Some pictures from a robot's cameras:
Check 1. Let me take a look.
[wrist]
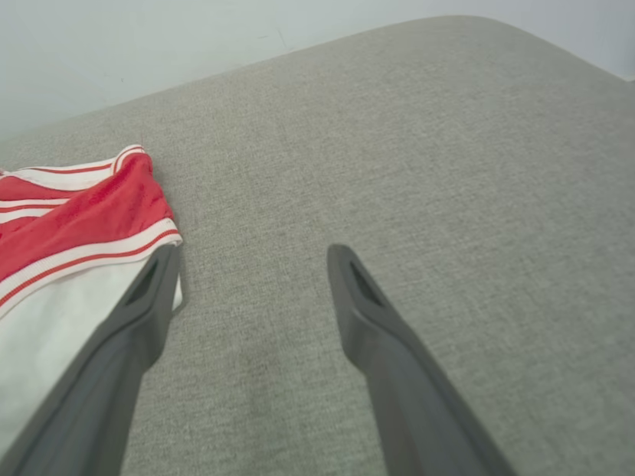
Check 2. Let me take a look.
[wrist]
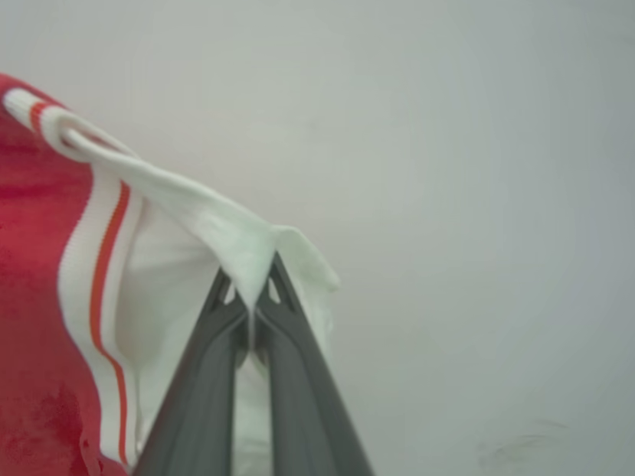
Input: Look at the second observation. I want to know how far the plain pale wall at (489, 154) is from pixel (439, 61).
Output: ~0.064 m
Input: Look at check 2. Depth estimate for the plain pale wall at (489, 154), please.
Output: It's roughly 0.242 m from the lens.
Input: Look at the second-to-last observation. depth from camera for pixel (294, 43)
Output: Roughly 0.533 m.
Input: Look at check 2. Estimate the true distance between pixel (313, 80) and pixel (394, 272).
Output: About 0.119 m.
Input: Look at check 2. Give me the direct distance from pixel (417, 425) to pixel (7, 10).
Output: 0.380 m or so.
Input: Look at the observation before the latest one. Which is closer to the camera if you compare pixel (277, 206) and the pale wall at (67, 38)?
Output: Pixel (277, 206), I think.
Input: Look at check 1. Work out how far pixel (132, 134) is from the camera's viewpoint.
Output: Maybe 0.288 m.
